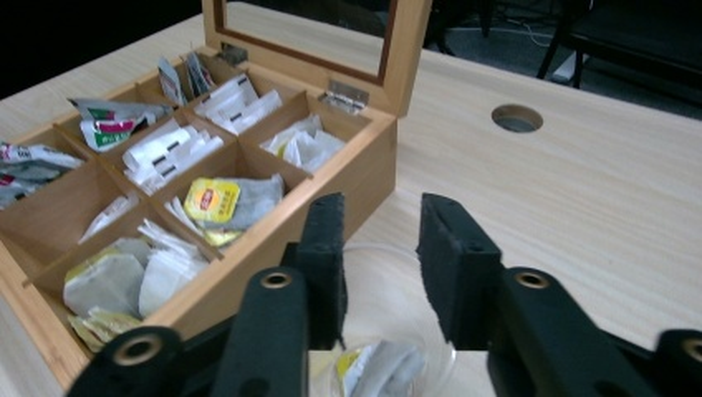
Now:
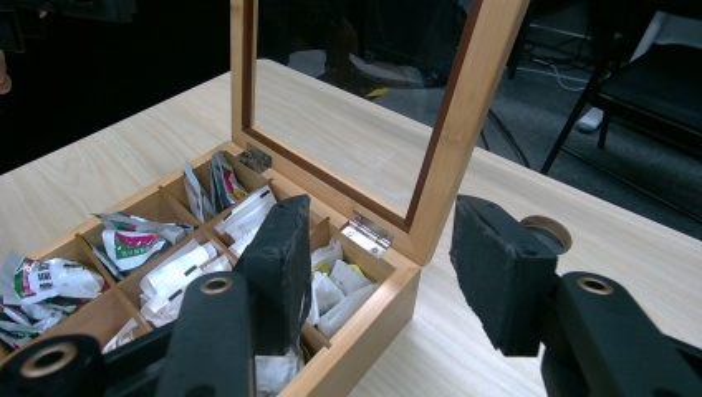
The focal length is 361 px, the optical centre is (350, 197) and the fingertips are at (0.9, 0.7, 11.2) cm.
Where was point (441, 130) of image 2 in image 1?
out of view
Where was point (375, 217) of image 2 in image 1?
[349, 80]
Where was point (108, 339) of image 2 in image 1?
[96, 214]
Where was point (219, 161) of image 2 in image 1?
[195, 60]
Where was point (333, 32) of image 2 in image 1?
out of view
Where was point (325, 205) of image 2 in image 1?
[303, 83]
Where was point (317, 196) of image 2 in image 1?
[293, 75]
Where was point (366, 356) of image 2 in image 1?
[356, 206]
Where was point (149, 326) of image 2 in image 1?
[139, 195]
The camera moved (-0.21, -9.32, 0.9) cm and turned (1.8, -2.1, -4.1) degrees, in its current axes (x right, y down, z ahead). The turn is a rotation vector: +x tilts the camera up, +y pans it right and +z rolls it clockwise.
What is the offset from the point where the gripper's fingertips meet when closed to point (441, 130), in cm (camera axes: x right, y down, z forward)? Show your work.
Same point in image 1: out of view, so can't triangulate
Estimated depth ≈ 20.7 cm
Right of the camera = (x - centre x) * depth / focal length = (441 - 350) * 20.7 / 361 = 5.2 cm
Down from the camera = (y - centre y) * depth / focal length = (130 - 197) * 20.7 / 361 = -3.8 cm
Offset = (right, down, depth) - fingertips = (5.2, -3.8, 20.7) - (0.9, 0.7, 11.2) = (4.3, -4.5, 9.5) cm
Is that point where the fingertips would close? no
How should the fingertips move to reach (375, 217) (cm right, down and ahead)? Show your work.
Same point in image 1: (349, 80)
Lens distortion: small
With the camera's turn undone = (349, 80) rotated by (-1.8, 2.1, 4.1) degrees = (370, 93)
Disparity in y = 93 - 217 = -124 px
Pixels from centre = 93 - 197 = -104 px
Depth = (focal length * move down - pixels from centre * move ahead) / disparity = (361 * (-9.32) - (-104) * 0.9) / (-124) = (-3364.52 - (-93.6)) / (-124) = -3270.92 / (-124) = 26.4 cm
Right of the camera = (x - centre x) * depth / focal length = (375 - 350) * 26.4 / 361 = 1.8 cm
Down from the camera = (y - centre y) * depth / focal length = (217 - 197) * 26.4 / 361 = 1.5 cm
Offset = (right, down, depth) - fingertips = (1.8, 1.5, 26.4) - (0.9, 0.7, 11.2) = (0.9, 0.8, 15.2) cm
Is that point where the fingertips would close? no
